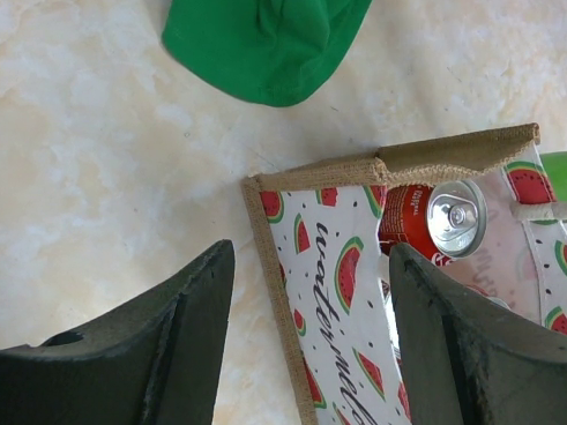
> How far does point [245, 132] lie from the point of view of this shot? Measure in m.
Approx. 0.343 m.
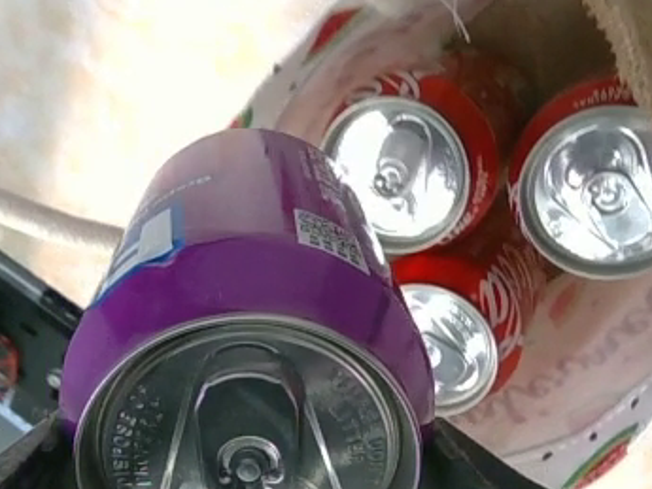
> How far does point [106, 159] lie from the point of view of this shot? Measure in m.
Approx. 0.448 m.
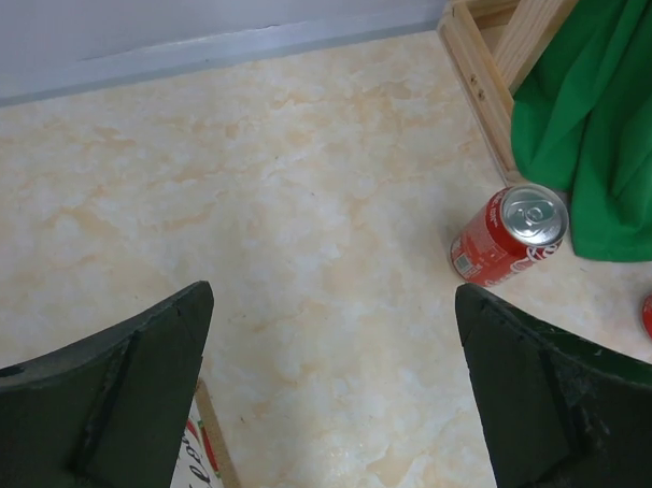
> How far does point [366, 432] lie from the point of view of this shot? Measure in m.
Approx. 0.371 m.
